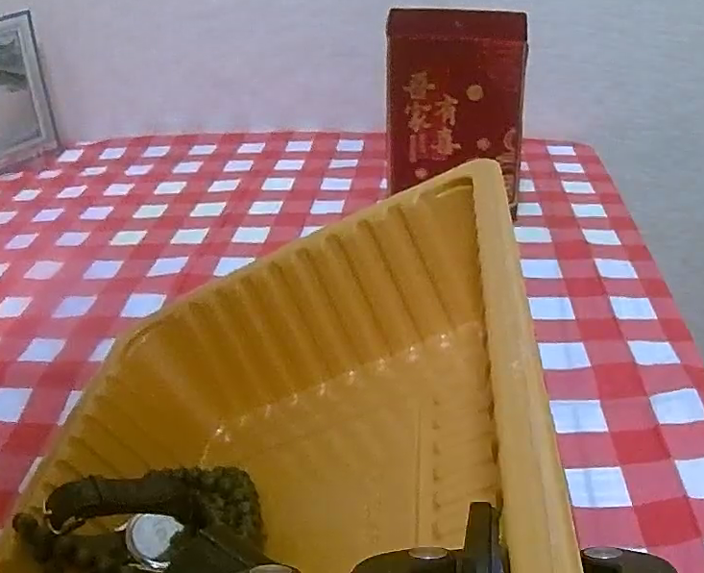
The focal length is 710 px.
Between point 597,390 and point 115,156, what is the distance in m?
0.597

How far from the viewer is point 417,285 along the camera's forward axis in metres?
0.295

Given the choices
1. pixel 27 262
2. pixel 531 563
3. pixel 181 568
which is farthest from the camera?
pixel 27 262

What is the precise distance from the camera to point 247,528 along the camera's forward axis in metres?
0.232

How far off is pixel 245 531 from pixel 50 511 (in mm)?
67

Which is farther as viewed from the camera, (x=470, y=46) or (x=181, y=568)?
(x=470, y=46)

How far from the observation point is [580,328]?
1.382ft

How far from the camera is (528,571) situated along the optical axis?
9.8 centimetres

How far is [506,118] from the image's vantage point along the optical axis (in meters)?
0.523

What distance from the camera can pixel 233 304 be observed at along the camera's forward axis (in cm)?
31.6

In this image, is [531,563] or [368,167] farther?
[368,167]

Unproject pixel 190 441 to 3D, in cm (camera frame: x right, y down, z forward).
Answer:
(-7.3, 6.6, 30.7)

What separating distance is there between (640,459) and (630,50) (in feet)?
1.751

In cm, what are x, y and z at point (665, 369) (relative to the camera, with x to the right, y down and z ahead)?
(17.6, 4.6, 37.8)

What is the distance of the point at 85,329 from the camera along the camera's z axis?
17.91 inches

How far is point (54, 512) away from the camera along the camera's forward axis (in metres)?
0.212

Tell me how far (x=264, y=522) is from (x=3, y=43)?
693 mm
